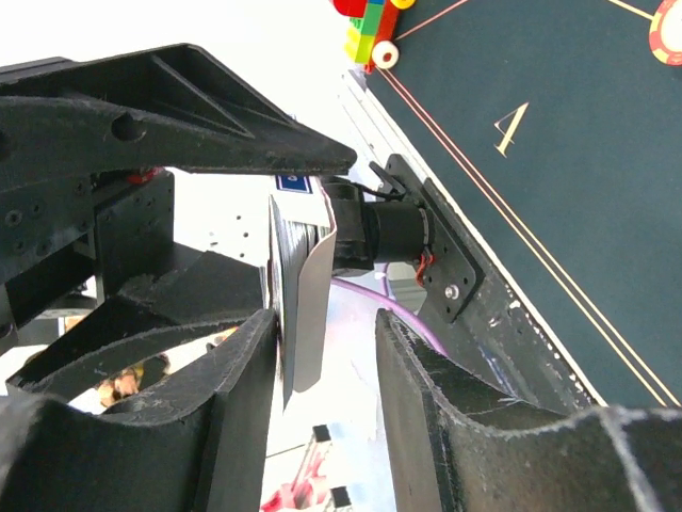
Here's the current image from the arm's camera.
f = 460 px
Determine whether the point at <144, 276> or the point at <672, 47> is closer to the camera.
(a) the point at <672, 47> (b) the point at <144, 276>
b
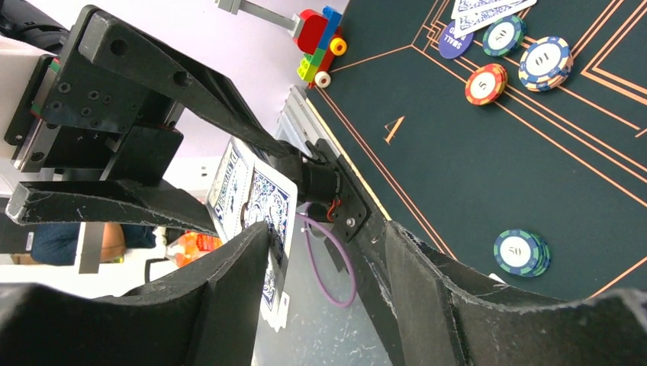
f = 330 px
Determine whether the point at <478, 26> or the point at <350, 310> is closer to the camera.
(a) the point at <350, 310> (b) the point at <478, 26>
b
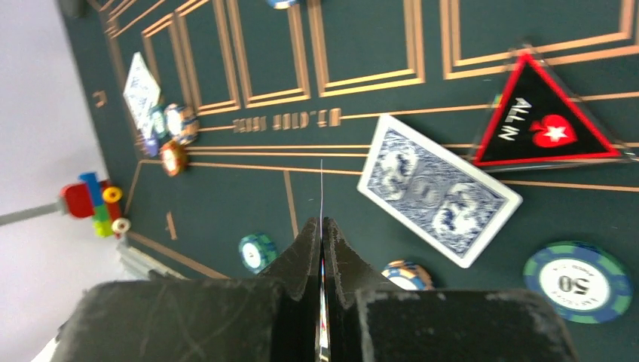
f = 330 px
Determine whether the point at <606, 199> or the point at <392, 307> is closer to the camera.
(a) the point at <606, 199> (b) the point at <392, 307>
b
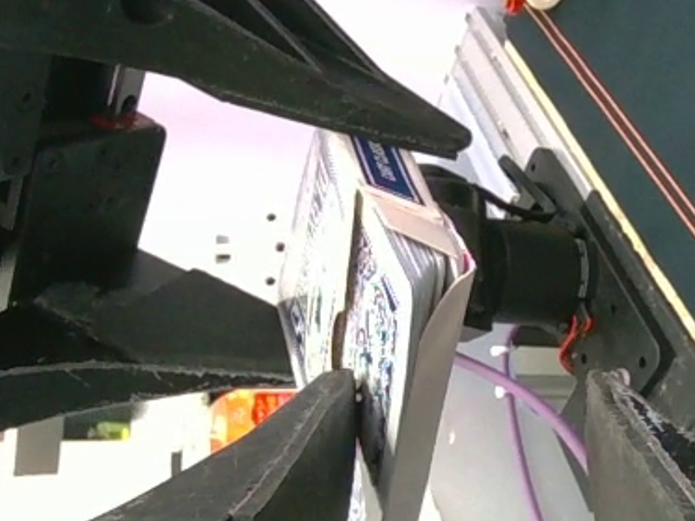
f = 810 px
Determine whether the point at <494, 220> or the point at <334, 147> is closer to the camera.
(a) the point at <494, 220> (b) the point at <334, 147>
b
